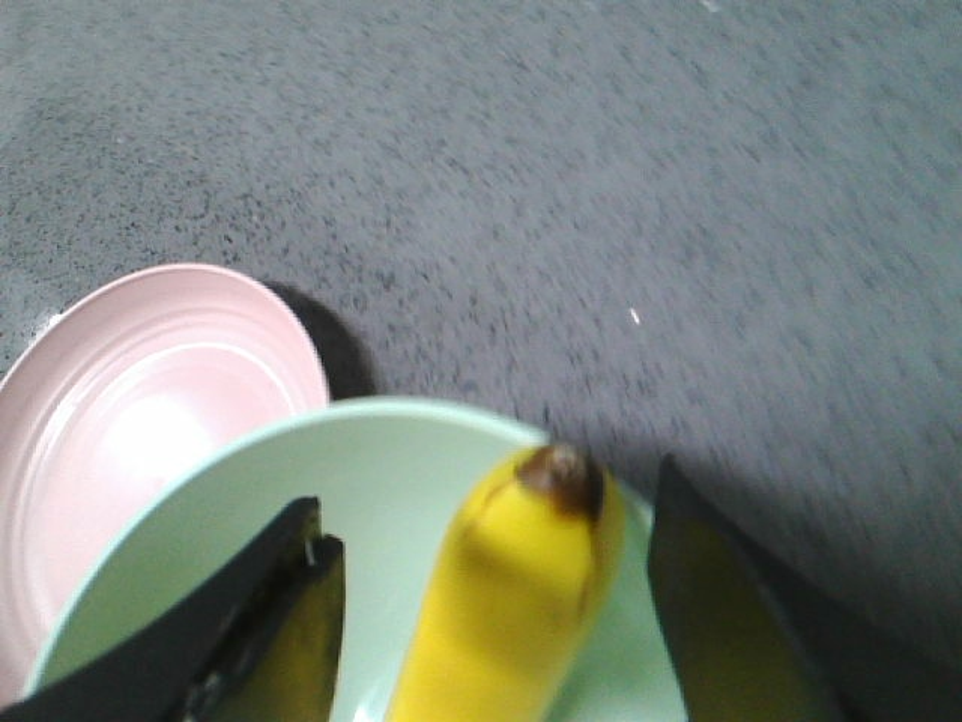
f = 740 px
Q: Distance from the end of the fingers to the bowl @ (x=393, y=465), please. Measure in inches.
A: Looks like 3.7 in.
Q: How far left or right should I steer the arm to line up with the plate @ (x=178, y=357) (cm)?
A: 14.1 cm to the left or so.
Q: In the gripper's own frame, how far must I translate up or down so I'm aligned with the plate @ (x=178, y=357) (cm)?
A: Move the gripper 5.4 cm down.
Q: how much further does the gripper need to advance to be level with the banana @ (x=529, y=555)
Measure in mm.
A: The banana @ (x=529, y=555) is 20 mm ahead.
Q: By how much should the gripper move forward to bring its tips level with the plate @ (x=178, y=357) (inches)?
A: 8.6 in forward.
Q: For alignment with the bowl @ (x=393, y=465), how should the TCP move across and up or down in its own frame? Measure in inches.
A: Go 1.1 in to the left and 1.3 in down.
